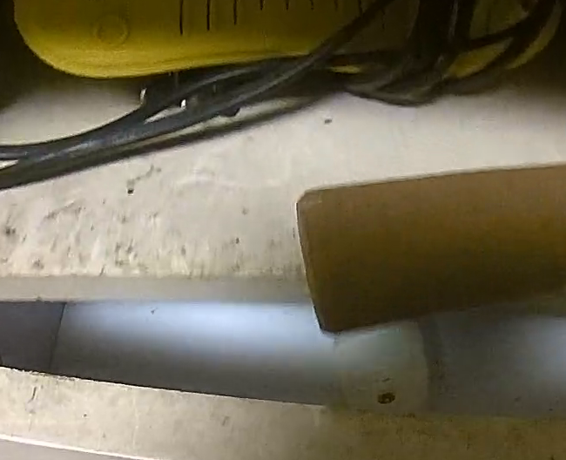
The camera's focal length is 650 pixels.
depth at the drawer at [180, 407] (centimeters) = 10.9
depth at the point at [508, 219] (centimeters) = 11.5
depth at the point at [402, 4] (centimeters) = 14.0
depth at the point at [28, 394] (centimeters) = 11.0
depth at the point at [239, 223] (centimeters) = 14.1
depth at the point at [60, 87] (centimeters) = 16.0
